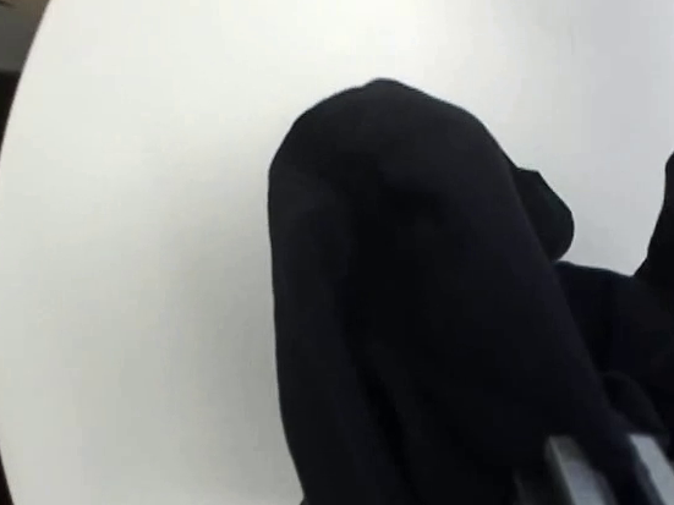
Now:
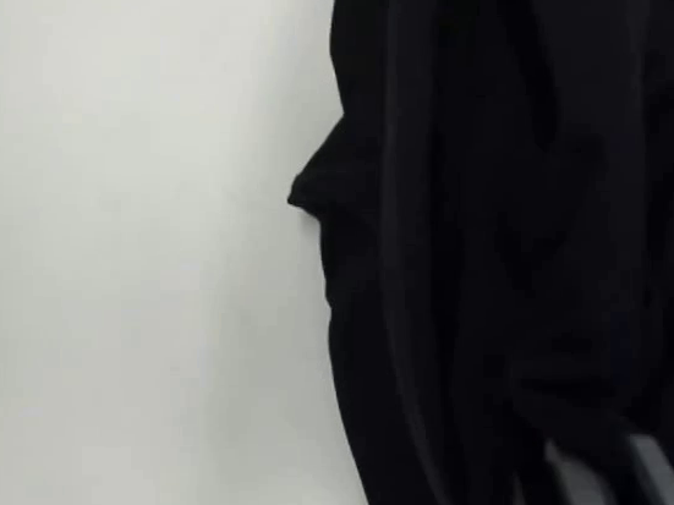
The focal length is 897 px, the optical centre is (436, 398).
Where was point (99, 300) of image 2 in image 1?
[129, 330]
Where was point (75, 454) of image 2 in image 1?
[122, 436]
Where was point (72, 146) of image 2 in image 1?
[99, 230]
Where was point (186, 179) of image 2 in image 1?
[182, 243]
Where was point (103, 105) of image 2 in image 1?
[119, 202]
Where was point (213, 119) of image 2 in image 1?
[196, 203]
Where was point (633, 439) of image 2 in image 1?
on the gripper
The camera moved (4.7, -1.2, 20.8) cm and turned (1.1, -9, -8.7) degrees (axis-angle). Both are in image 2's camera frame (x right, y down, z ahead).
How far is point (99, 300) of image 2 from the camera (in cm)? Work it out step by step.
Same point in image 1: (129, 330)
Lens distortion: small
Without the rotation = (129, 330) rotated by (-1.1, 9, 8.7) degrees = (291, 316)
Disparity in x = 291 − 99 = 192 px
Pixels from centre = 291 − 436 = -145 px
Depth = (focal length × move right − pixels from centre × move ahead) ÷ disparity = (897 × 4.7 − (-145) × 20.8) ÷ 192 = (4215.9 − (-3016)) ÷ 192 = 7231.9 ÷ 192 = 37.7 cm
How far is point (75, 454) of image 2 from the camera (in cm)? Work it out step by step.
Same point in image 1: (122, 436)
Lens distortion: small
Without the rotation = (122, 436) rotated by (-1.1, 9, 8.7) degrees = (269, 416)
Disparity in x = 269 − 75 = 194 px
Pixels from centre = 269 − 436 = -167 px
Depth = (focal length × move right − pixels from centre × move ahead) ÷ disparity = (897 × 4.7 − (-167) × 20.8) ÷ 194 = (4215.9 − (-3473.6)) ÷ 194 = 7689.5 ÷ 194 = 39.6 cm
